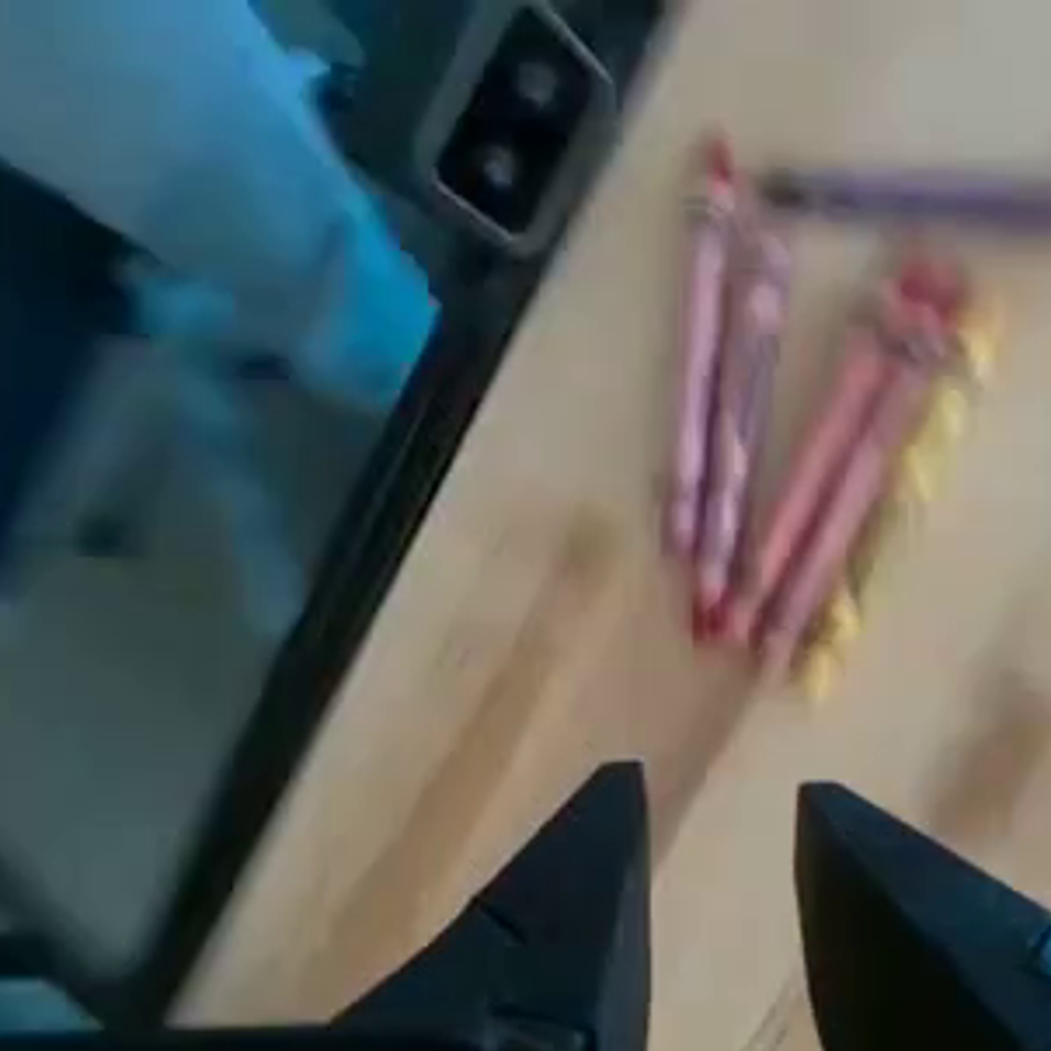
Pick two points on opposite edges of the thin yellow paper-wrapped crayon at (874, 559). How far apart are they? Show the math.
Physical span ≈ 8.6 cm
Edge pixels: (811, 693), (990, 316)
Span in pixels = √((990 − 811)² + (693 − 316)²) = 417 px
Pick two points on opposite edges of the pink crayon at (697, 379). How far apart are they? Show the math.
Physical span ≈ 9.5 cm
Edge pixels: (680, 555), (721, 139)
Span in pixels = √((721 − 680)² + (555 − 139)²) = 418 px
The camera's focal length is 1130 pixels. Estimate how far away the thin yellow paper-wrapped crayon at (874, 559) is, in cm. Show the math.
Depth = focal length × physical span / span in pixels = 1130 × 8.6 / 417 = 23.3 cm
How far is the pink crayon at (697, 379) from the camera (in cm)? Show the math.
Depth = focal length × physical span / span in pixels = 1130 × 9.5 / 418 = 25.7 cm
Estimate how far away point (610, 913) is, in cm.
7.5
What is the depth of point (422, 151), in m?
0.224
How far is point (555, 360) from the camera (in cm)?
26.8
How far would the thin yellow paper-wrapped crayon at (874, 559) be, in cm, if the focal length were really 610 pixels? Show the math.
Depth = focal length × physical span / span in pixels = 610 × 8.6 / 417 = 12.6 cm
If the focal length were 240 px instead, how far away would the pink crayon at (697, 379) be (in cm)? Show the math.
Depth = focal length × physical span / span in pixels = 240 × 9.5 / 418 = 5.5 cm
